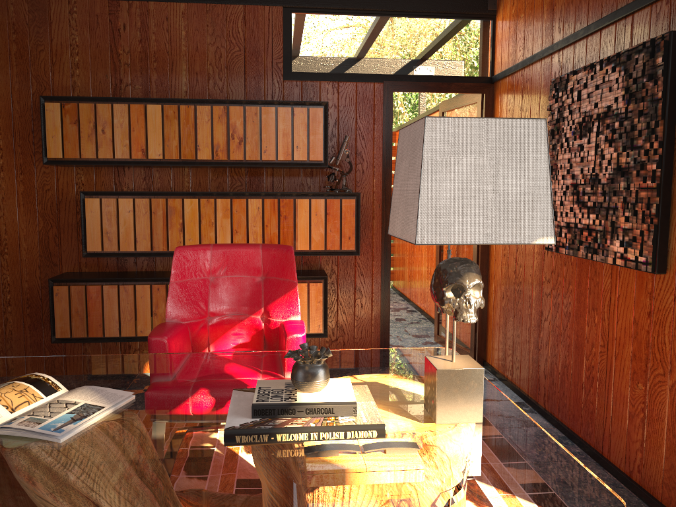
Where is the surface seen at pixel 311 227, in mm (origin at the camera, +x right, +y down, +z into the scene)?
(-158, -158, 3555)

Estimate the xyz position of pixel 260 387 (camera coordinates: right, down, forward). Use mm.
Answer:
(-199, 345, 1503)

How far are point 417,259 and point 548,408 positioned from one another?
9.98 ft

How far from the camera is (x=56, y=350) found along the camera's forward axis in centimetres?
378

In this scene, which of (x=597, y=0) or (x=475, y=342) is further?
(x=475, y=342)

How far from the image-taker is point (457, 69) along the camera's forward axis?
3.88m

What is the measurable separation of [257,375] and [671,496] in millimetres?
1606

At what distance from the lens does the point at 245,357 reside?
202cm

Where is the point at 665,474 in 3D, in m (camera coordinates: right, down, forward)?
(1.23, 0.83, 2.19)

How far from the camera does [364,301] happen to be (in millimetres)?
3963

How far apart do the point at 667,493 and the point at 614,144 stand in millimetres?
1366

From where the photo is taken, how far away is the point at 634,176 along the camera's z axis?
7.43 ft

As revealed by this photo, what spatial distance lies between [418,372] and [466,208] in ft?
2.50

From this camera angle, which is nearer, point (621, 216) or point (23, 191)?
point (621, 216)

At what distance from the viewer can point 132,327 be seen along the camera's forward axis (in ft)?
11.5

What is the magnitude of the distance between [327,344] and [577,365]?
167cm

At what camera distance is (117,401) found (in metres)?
1.55

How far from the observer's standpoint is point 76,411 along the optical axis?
146 cm

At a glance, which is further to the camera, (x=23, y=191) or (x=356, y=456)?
(x=23, y=191)

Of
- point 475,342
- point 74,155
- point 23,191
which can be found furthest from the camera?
point 475,342

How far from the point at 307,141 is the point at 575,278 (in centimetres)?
170

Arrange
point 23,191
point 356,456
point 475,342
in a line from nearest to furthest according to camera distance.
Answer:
point 356,456
point 23,191
point 475,342

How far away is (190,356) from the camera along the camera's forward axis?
2.04m
